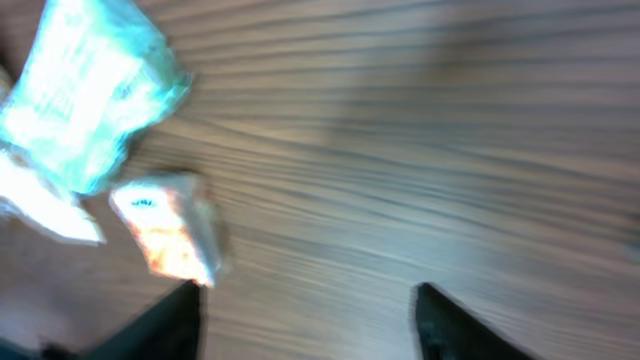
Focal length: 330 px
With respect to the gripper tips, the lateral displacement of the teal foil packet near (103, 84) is 112 mm left.
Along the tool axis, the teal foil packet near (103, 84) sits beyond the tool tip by 100 mm.
